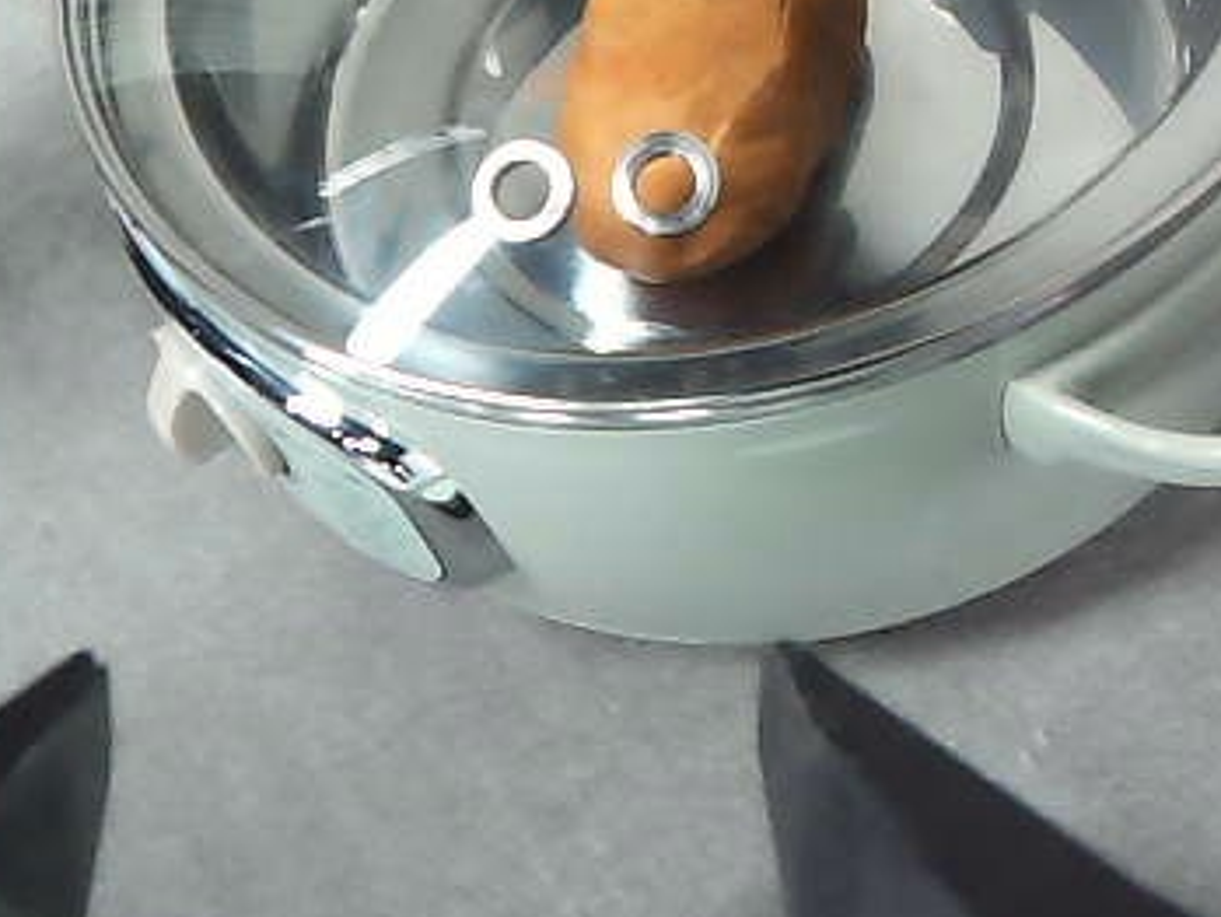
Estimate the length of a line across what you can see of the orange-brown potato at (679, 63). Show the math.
Physical size ≈ 5.7 cm
Endpoints: (582, 39), (850, 106)
Size in the image = √((850 - 582)² + (106 - 39)²) = 276 px
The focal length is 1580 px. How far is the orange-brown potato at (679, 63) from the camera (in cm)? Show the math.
Distance = focal length · physical size / size in the image = 1580 · 5.7 / 276 = 32.6 cm
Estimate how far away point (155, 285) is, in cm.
30.1
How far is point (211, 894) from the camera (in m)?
0.365
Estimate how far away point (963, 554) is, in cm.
28.9
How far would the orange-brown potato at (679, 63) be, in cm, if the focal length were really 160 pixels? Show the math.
Distance = focal length · physical size / size in the image = 160 · 5.7 / 276 = 3.3 cm
